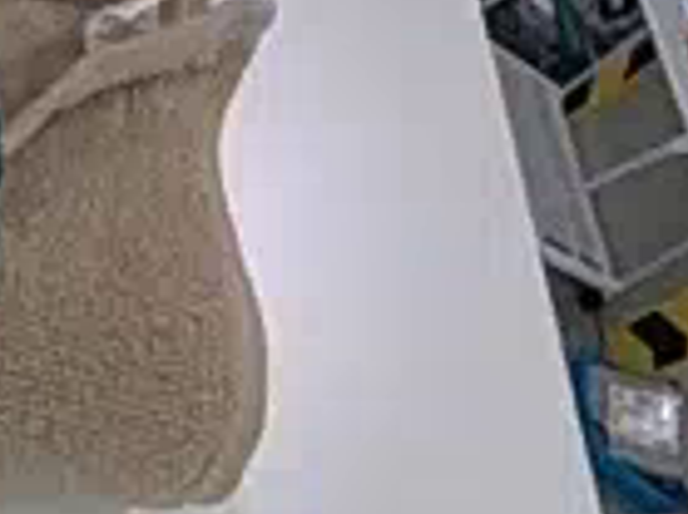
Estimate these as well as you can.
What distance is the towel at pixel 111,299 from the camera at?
Roughly 25.3 centimetres
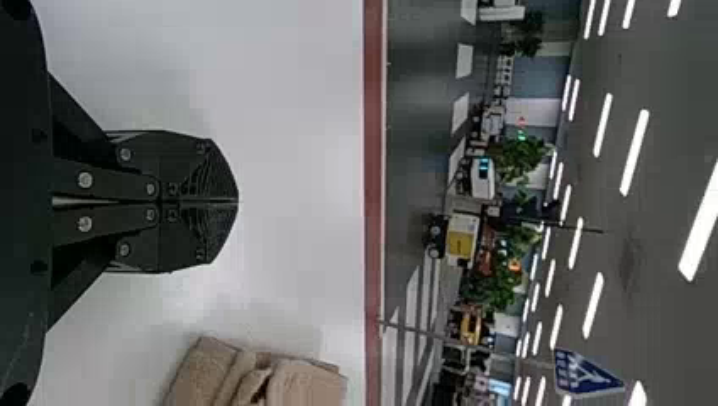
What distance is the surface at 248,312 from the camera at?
Roughly 30.8 centimetres
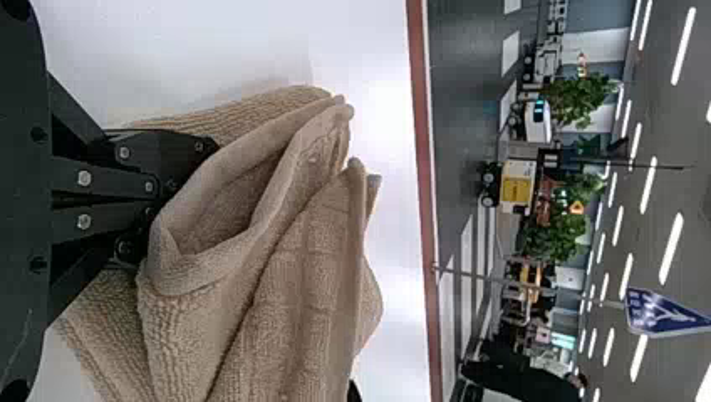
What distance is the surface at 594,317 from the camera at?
Roughly 666.5 centimetres
